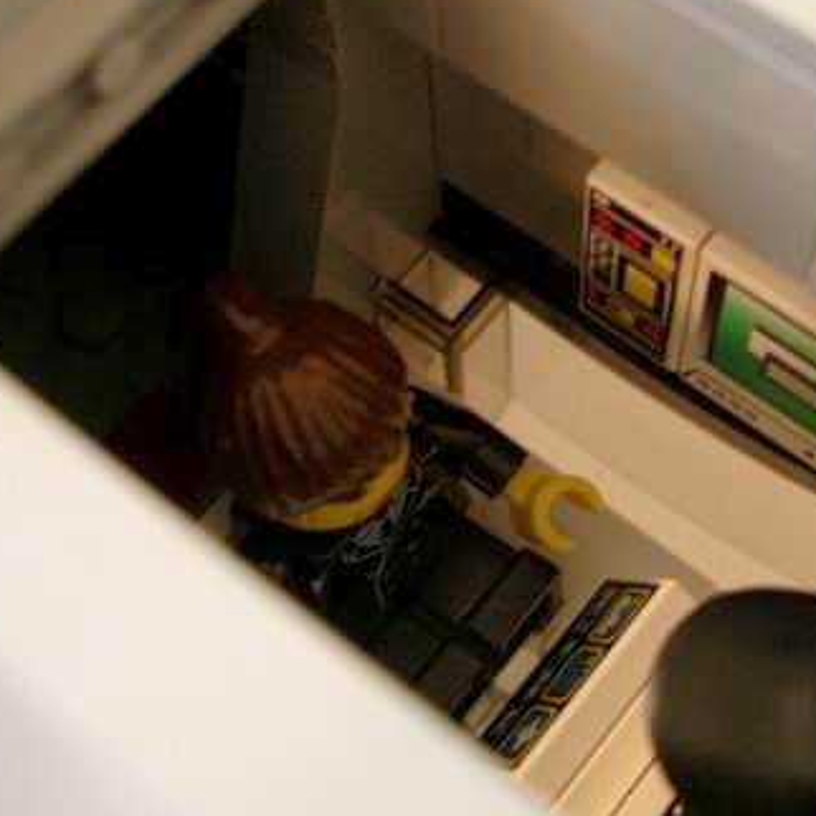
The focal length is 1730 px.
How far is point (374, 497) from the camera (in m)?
0.102
